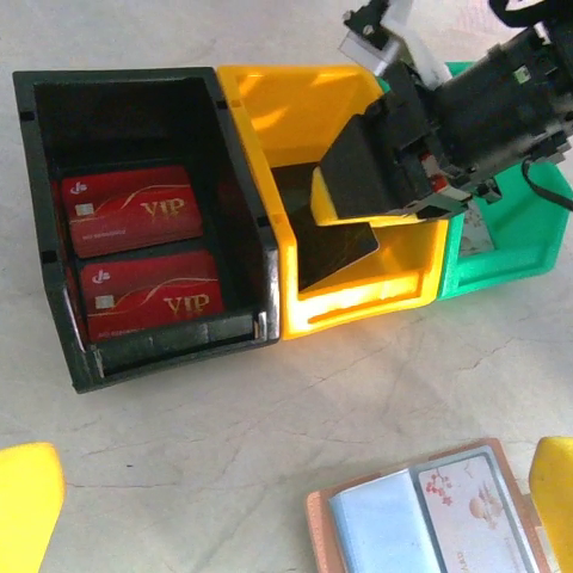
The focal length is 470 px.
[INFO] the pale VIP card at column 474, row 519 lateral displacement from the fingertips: 11.5 cm to the right
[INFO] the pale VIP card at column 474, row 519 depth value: 29.3 cm
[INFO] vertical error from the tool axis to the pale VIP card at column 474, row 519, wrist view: 18.8 cm down
